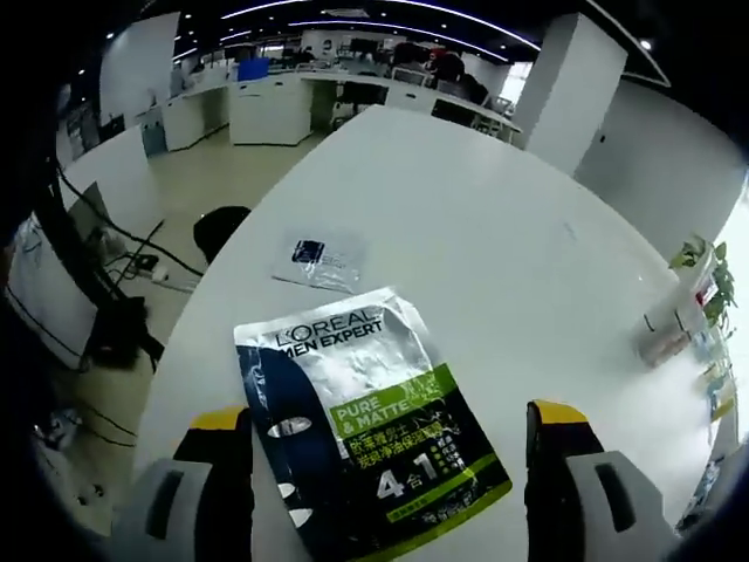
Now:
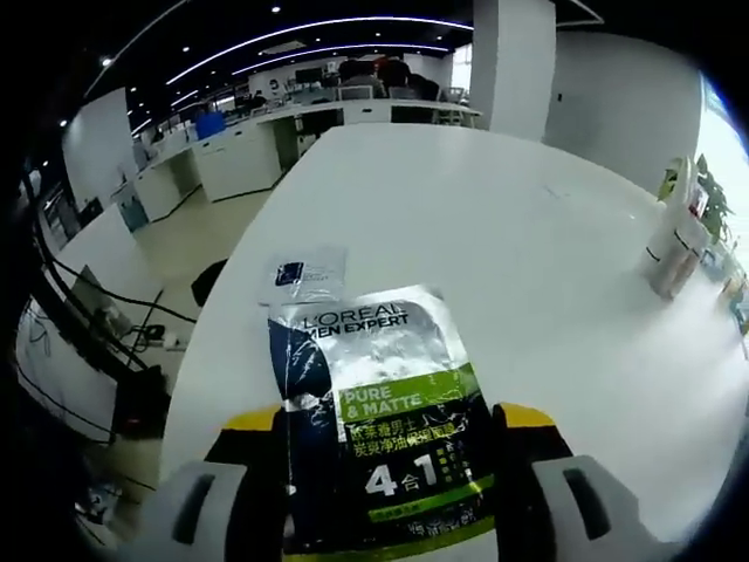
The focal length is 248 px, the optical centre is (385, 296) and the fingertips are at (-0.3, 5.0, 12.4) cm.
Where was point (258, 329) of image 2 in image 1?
[267, 302]
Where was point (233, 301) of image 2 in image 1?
[246, 267]
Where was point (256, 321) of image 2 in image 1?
[267, 294]
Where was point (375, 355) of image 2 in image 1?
[357, 367]
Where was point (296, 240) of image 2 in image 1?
[317, 216]
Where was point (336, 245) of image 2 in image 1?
[356, 231]
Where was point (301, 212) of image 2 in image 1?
[327, 189]
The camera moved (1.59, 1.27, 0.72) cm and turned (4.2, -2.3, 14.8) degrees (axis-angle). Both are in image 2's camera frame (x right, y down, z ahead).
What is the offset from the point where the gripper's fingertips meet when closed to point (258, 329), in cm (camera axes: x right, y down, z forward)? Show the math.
Same point in image 1: (267, 302)
Lens distortion: too large to triangulate
Depth ≈ 15.2 cm
Right of the camera ≈ -8.7 cm
Down from the camera ≈ 2.3 cm
Offset = (right, down, depth) − fingertips = (-8.7, 2.3, 15.2) − (-0.3, 5.0, 12.4) = (-8.4, -2.7, 2.8) cm
Is that point where the fingertips would close? no
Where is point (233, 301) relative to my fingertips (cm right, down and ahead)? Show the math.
Same point in image 1: (246, 267)
Lens distortion: too large to triangulate
Depth ≈ 17.0 cm
Right of the camera ≈ -12.1 cm
Down from the camera ≈ 0.4 cm
Offset = (right, down, depth) − fingertips = (-12.1, 0.4, 17.0) − (-0.3, 5.0, 12.4) = (-11.8, -4.6, 4.6) cm
Is that point where the fingertips would close? no
